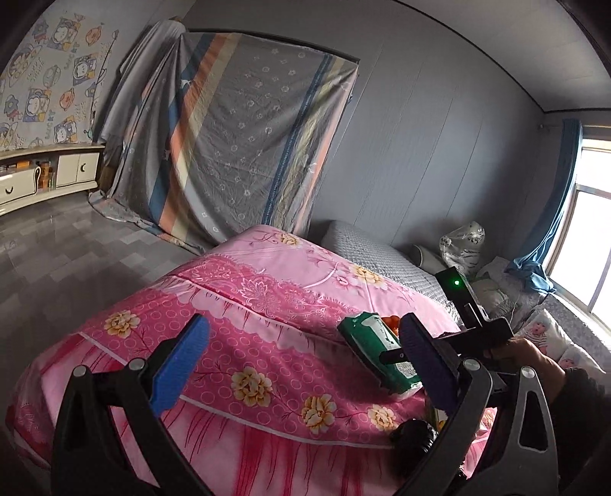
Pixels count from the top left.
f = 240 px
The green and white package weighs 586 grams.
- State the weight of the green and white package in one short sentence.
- The green and white package weighs 586 grams.
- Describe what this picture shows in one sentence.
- A black gripper reaches over a pink floral cover with a green and white package on it, in a grey-walled room with a striped sheet hanging at the back and a bright window on the right.
- What distance separates the surface at <324, 393> from the camera?
- 0.24 metres.
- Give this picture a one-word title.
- Bedroom
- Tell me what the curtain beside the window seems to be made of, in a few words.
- Blue fabric
- Depth of the striped sheet at <237, 134> from the viewer?
- 1.36 metres.
